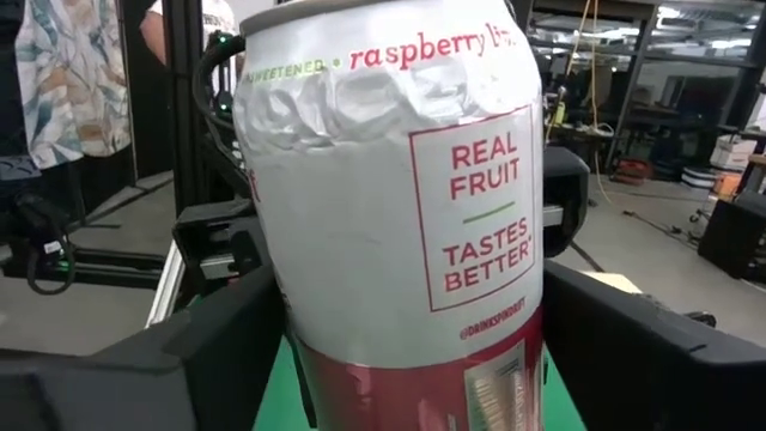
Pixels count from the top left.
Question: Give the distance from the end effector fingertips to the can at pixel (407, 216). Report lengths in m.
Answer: 0.044 m.

